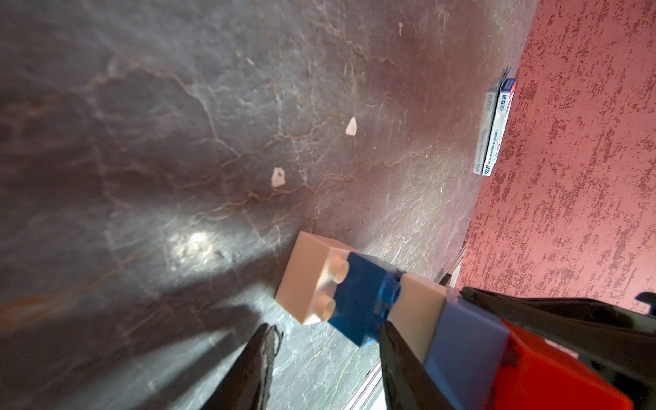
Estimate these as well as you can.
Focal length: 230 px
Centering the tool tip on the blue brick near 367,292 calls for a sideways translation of eighteen millimetres to the right.
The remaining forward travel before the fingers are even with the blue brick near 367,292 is ten millimetres.
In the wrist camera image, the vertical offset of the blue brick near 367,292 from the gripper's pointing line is eleven millimetres up.
